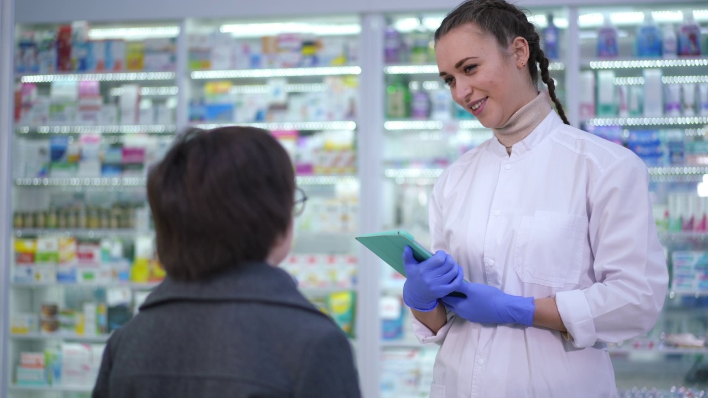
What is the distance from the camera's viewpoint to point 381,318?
4.45 metres

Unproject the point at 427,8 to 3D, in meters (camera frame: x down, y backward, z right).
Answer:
(-1.30, -4.29, 0.50)

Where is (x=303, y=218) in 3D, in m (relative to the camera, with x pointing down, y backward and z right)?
(0.14, -4.55, -0.36)

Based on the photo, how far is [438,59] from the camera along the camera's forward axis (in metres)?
1.80

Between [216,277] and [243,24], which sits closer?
[216,277]

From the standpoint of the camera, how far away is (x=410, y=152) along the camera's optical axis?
15.1ft

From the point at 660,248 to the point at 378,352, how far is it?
9.87 ft

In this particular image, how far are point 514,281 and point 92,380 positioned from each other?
13.2ft

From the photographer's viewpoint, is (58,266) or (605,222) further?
(58,266)

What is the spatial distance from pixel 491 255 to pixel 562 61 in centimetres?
305

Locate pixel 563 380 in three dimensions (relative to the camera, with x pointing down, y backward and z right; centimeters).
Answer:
(45, -157, 52)

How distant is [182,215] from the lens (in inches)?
39.8

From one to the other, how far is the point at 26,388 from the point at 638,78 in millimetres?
4962

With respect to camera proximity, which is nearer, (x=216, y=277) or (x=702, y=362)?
(x=216, y=277)

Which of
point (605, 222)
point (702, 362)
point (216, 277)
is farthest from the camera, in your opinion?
point (702, 362)

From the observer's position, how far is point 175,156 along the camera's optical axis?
105cm

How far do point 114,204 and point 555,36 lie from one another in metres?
3.40

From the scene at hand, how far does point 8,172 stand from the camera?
4.67m

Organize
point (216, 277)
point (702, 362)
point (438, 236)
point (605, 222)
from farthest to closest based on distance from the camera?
point (702, 362), point (438, 236), point (605, 222), point (216, 277)

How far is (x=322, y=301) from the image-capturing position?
4.62 metres

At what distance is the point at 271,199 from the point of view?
3.40ft

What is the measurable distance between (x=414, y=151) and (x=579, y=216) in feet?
9.93

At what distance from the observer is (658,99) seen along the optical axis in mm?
4184
